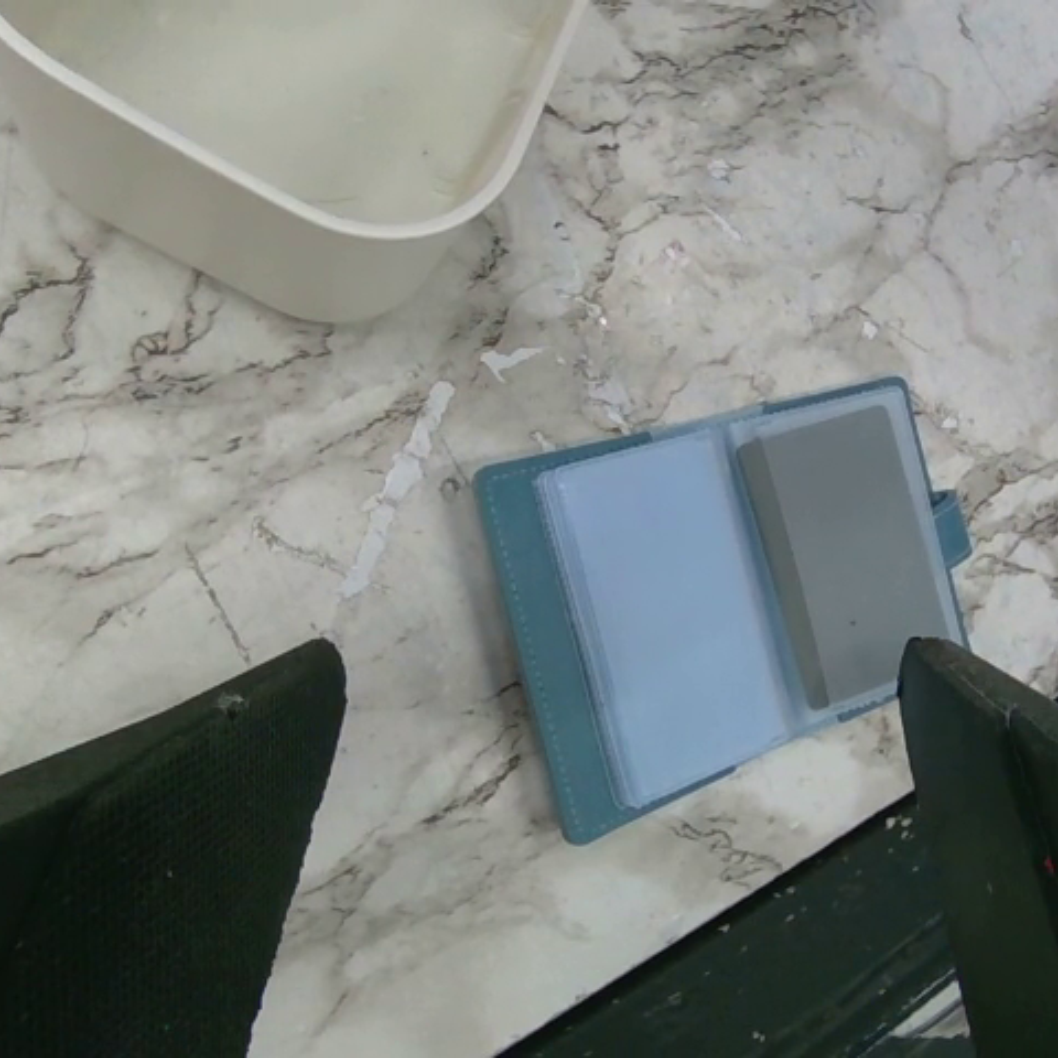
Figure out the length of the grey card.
around 3.4 inches
